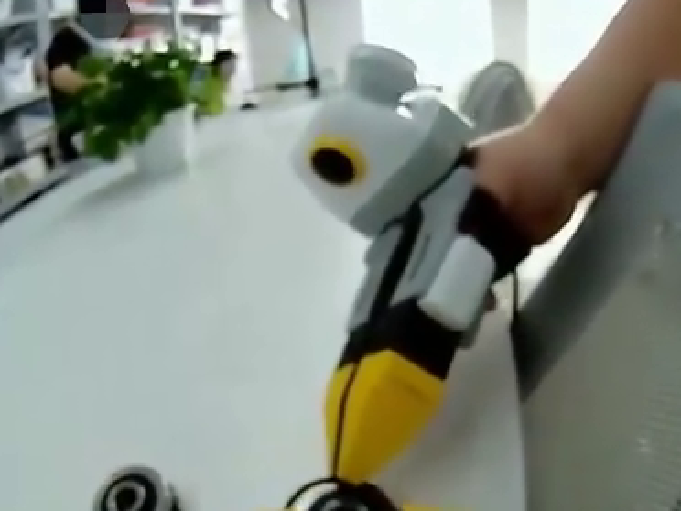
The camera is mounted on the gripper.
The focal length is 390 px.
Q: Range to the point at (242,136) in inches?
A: 40.0 inches
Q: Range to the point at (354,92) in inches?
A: 6.8 inches
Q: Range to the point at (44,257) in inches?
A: 18.3 inches
